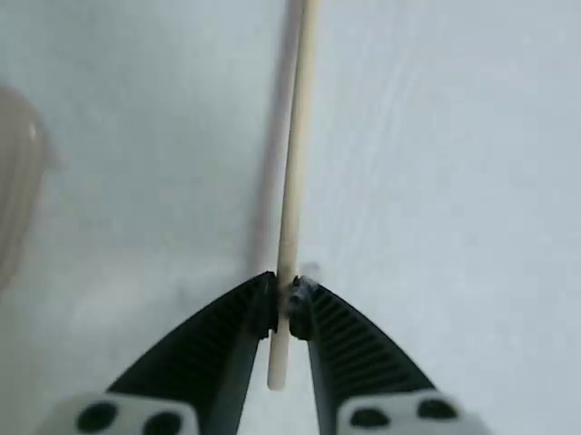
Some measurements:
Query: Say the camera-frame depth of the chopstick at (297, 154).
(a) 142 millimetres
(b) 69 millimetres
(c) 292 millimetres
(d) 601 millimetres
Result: a
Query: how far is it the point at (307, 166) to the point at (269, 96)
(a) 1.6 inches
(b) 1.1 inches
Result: b
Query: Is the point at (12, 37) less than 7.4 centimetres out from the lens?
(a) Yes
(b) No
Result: b
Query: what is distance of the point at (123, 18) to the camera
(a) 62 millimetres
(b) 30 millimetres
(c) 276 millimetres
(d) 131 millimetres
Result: d
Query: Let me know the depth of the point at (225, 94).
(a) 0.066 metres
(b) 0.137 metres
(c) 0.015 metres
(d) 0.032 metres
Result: b
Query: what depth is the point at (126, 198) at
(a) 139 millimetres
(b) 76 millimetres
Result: a
